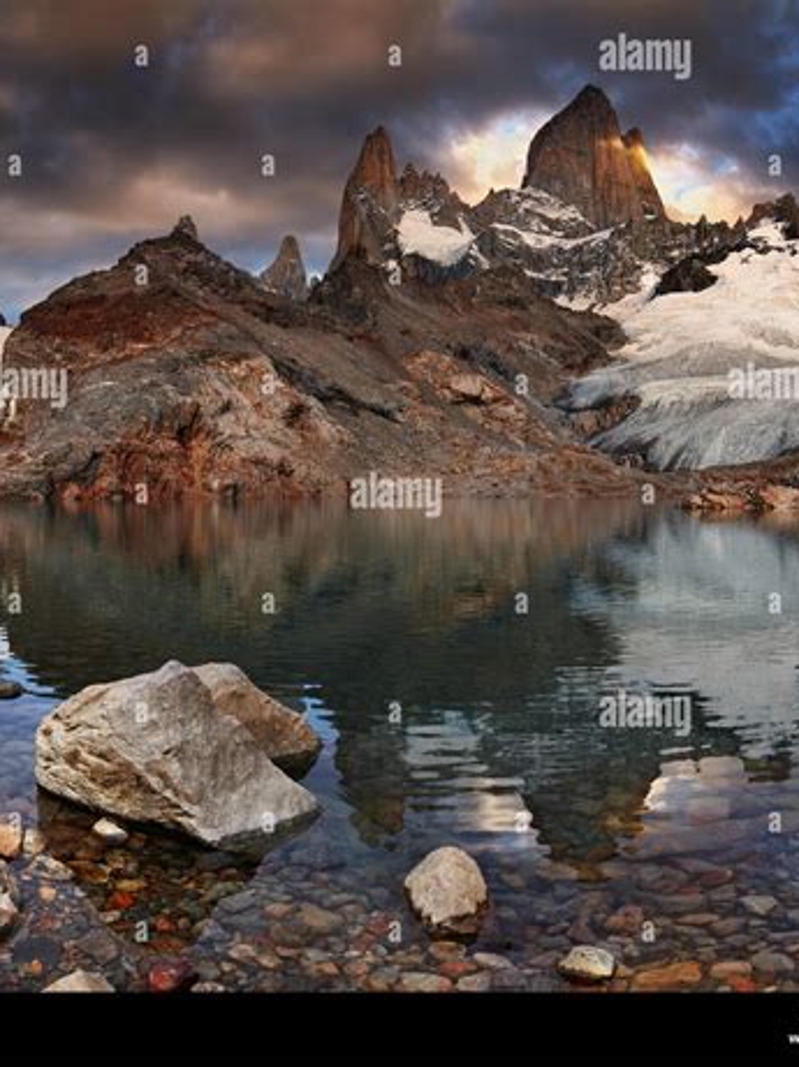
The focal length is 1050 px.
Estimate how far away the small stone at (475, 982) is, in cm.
1089.1
